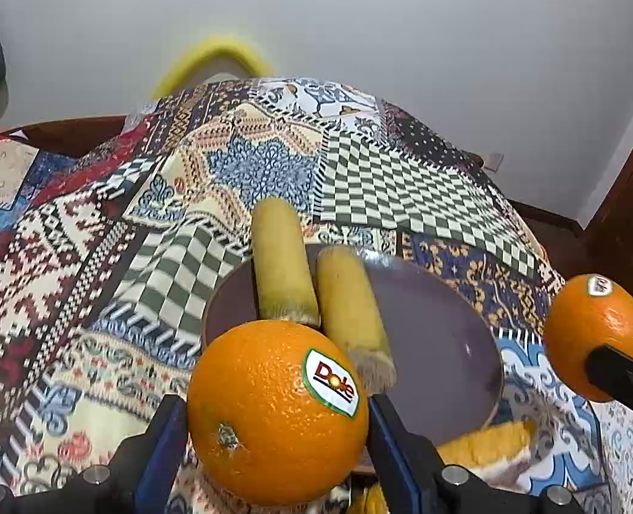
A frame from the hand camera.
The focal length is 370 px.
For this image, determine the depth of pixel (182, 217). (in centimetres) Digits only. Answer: 28.3
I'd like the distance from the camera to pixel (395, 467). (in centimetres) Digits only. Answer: 7.8
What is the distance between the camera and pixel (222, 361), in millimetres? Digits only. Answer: 101
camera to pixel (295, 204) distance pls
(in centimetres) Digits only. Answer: 35.6
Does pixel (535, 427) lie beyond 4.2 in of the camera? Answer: Yes
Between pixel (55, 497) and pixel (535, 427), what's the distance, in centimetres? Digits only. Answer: 21.1
